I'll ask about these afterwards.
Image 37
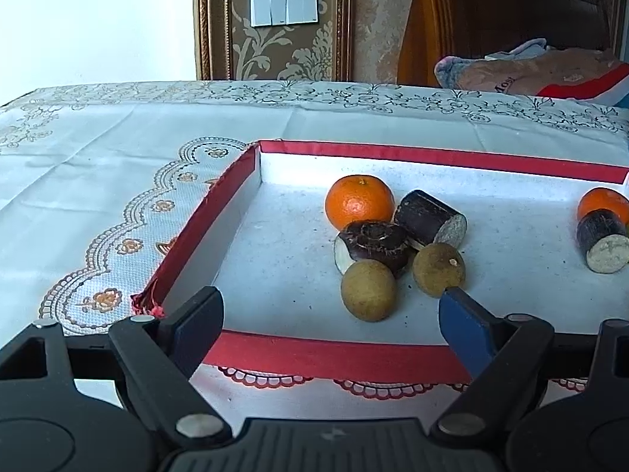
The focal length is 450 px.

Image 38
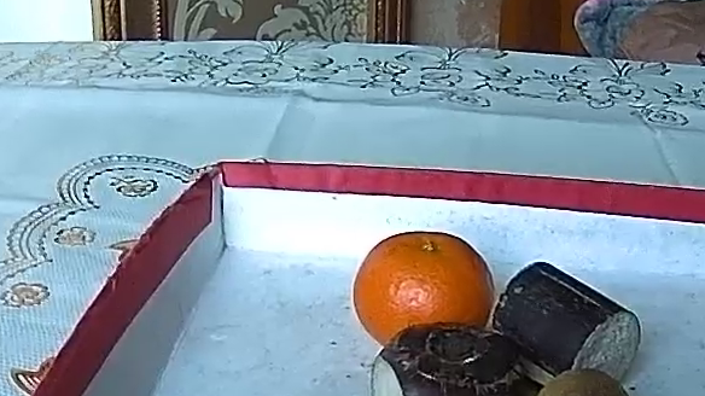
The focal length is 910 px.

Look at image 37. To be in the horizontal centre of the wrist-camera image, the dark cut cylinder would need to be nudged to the left.
